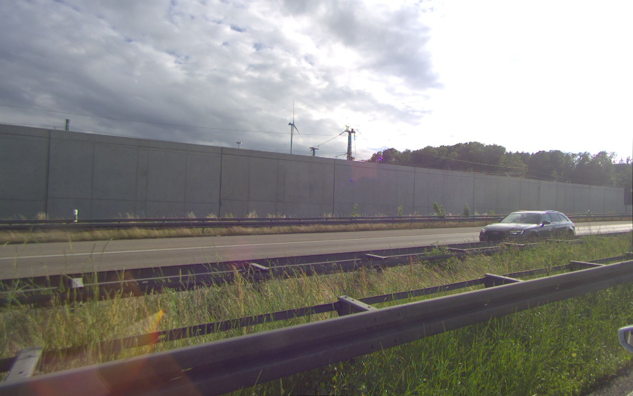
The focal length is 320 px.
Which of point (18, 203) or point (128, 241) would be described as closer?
point (128, 241)

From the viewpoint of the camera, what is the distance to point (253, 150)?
1000 inches

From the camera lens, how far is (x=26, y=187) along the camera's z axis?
18.6m

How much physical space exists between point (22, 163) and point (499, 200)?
4676cm

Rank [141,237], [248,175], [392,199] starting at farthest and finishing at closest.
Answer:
[392,199], [248,175], [141,237]

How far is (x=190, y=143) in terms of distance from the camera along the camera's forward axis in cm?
2311

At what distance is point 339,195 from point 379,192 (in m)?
4.77

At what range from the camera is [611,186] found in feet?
192

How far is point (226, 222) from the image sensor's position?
1837cm

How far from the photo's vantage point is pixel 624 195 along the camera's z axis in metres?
50.9

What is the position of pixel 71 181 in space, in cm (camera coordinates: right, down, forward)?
(-1500, -112, 1964)

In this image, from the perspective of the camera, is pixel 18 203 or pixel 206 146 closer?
pixel 18 203

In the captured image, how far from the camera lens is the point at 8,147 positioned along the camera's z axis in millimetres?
18209

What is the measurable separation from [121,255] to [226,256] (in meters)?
3.15

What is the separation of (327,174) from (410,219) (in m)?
8.07

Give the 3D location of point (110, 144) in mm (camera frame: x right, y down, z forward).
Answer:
(-13279, -3410, 20687)

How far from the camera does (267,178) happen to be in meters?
26.0

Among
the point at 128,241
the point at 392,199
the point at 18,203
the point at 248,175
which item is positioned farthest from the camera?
the point at 392,199

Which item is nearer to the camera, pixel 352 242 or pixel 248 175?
pixel 352 242

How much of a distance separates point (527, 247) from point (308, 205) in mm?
21820

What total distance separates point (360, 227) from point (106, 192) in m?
16.7

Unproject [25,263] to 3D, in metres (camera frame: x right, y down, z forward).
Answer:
(-7.28, 1.51, 8.06)

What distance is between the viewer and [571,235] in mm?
9291
